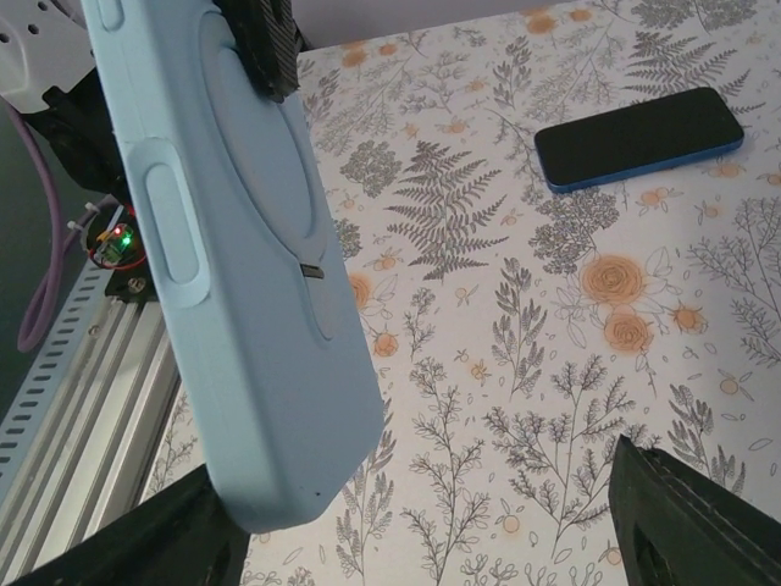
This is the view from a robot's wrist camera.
> Compute the real length of the dark phone at (673,131).
a: 292 mm b: 37 mm c: 147 mm d: 74 mm
c
